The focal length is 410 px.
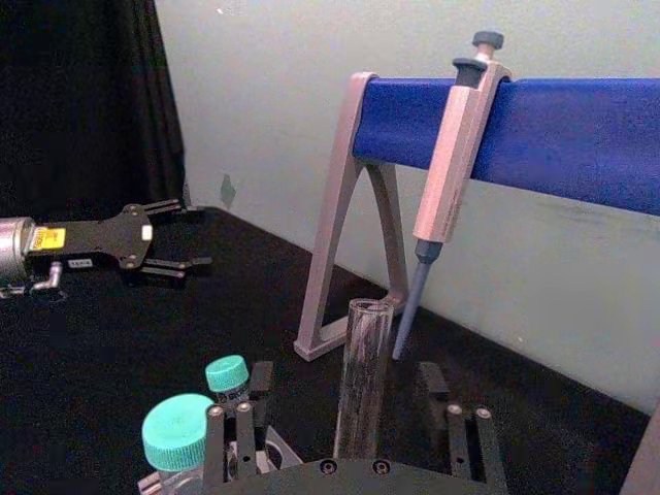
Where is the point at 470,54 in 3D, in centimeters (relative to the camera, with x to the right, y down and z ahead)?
(13.7, -18.5, 38.4)

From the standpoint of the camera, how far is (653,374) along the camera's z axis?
341 mm

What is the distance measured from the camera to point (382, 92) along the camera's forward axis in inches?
13.42

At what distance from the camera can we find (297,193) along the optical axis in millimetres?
660

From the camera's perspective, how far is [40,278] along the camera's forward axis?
1.166 feet

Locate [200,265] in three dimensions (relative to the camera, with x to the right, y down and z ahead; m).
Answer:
(-0.112, 0.016, 0.358)

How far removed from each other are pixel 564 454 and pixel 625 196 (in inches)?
8.35

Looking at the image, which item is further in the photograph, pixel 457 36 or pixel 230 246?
pixel 230 246

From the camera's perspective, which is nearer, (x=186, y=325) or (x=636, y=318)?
(x=636, y=318)

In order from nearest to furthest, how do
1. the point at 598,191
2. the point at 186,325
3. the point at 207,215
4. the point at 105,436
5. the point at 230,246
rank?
the point at 598,191, the point at 105,436, the point at 186,325, the point at 230,246, the point at 207,215

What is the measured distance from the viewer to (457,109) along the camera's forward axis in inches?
10.01

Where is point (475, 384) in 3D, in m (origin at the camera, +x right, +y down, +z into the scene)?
(0.141, 0.129, 0.383)

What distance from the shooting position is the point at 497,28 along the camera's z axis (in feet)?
1.178

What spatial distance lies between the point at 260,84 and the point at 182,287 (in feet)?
1.379

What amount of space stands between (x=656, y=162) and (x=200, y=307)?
0.471 metres

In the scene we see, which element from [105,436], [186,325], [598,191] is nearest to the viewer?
[598,191]

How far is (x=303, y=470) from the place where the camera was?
0.100 m

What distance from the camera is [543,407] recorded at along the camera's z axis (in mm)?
354

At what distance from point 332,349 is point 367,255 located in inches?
6.95

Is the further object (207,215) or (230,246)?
(207,215)

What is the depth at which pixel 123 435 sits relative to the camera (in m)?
0.338

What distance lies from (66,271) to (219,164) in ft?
1.707

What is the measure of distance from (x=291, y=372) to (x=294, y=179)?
1.132 feet
